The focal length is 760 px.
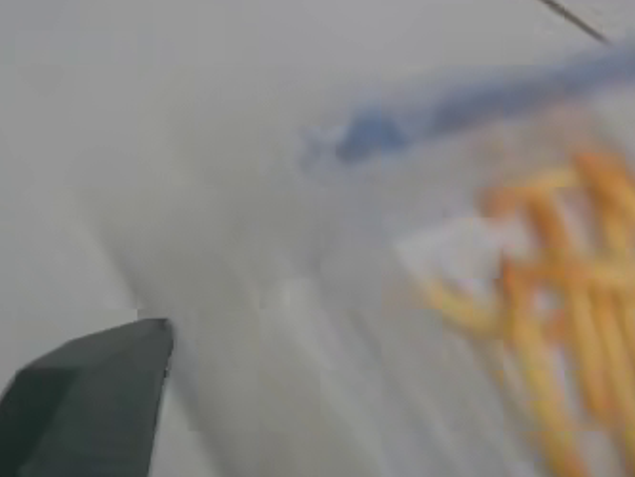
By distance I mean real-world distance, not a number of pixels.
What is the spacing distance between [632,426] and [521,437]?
3.6cm

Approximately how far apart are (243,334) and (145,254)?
0.108 feet

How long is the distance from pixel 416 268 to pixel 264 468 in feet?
0.248

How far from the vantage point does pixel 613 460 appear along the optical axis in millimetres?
202

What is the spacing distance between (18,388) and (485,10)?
254 mm

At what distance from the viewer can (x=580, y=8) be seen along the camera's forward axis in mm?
306

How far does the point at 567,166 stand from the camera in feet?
0.843

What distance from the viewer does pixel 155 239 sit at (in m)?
0.203

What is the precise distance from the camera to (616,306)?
0.750 ft

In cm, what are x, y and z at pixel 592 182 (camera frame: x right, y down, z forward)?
(9.5, -2.0, 25.6)

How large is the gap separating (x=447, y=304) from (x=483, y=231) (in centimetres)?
3.0

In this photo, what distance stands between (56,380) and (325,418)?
0.402 feet

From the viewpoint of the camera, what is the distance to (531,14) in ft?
0.970

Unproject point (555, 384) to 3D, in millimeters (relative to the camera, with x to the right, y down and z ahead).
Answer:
(69, 42, 211)

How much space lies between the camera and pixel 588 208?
0.248 metres

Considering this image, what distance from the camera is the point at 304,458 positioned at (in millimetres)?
183

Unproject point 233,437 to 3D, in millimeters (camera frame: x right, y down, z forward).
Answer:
(-20, 48, 181)

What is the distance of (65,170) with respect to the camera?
0.205 meters
